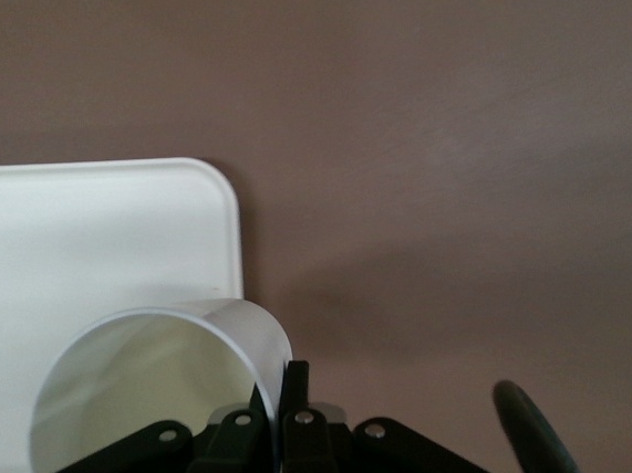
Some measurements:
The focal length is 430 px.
farther from camera: the spot at (392, 447) or the spot at (109, 368)?
(A) the spot at (109, 368)
(B) the spot at (392, 447)
(A) the spot at (109, 368)
Say the depth of the spot at (258, 76).
(A) 4.9 cm
(B) 8.5 cm
(C) 14.8 cm
(D) 25.9 cm
(D) 25.9 cm
What is the depth value of the spot at (179, 410)?
(A) 19.3 cm
(B) 38.3 cm
(A) 19.3 cm
How far away from the viewer does the spot at (580, 95) sit?
(A) 15.4 cm
(B) 25.6 cm
(C) 42.4 cm
(D) 9.3 cm
(B) 25.6 cm
Depth of the spot at (12, 285) from the viewer?
(A) 15.6 cm
(B) 27.3 cm
(B) 27.3 cm
camera to the spot at (109, 148) distance pls
(A) 26.5 cm
(B) 15.5 cm
(C) 45.2 cm
(A) 26.5 cm
In the actual world, the spot at (392, 447) is how far from the spot at (258, 76)?
(A) 22.1 cm
(B) 40.9 cm
(C) 75.5 cm
(D) 139.5 cm
(A) 22.1 cm
